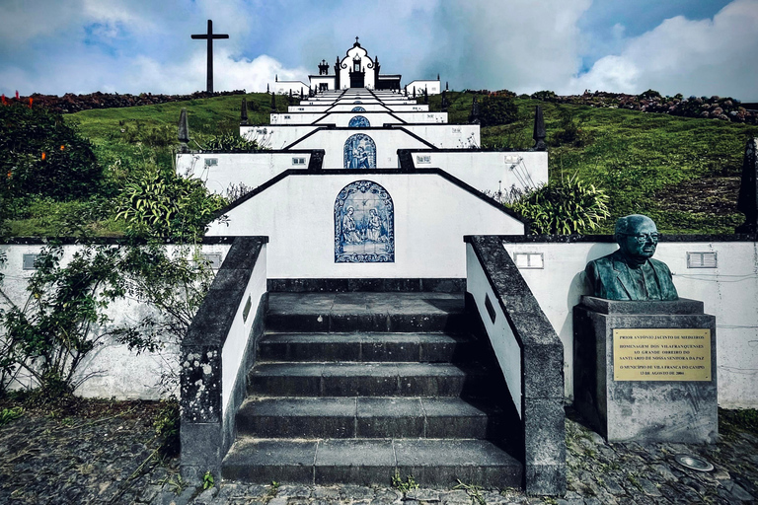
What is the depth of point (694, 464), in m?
3.562
